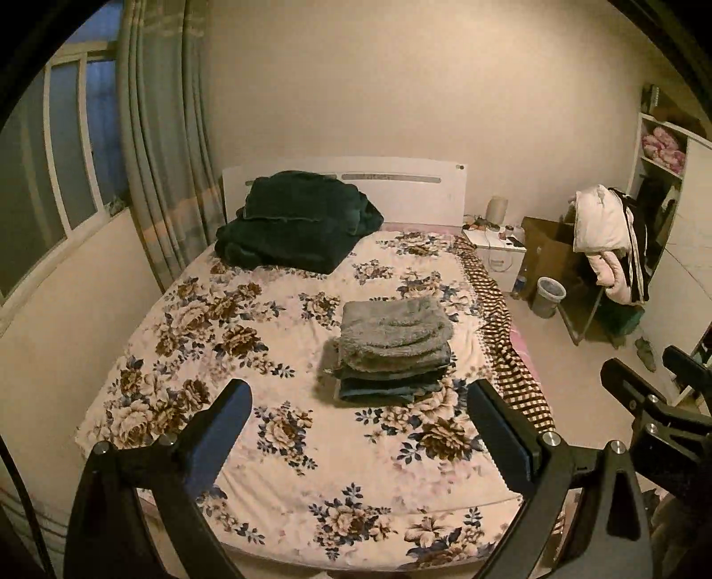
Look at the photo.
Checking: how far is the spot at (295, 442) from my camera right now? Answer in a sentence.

Looking through the camera, the spot at (295, 442) is about 73.0 centimeters away.

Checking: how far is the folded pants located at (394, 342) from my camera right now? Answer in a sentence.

Looking through the camera, the folded pants located at (394, 342) is about 70.8 centimeters away.

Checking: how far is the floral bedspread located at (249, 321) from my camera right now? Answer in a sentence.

Looking through the camera, the floral bedspread located at (249, 321) is about 114.5 centimeters away.

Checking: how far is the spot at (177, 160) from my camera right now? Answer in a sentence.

Looking through the camera, the spot at (177, 160) is about 139.9 centimeters away.

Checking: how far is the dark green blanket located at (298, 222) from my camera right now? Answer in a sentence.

Looking through the camera, the dark green blanket located at (298, 222) is about 154.0 centimeters away.

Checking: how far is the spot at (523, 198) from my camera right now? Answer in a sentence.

Looking through the camera, the spot at (523, 198) is about 191.2 centimeters away.

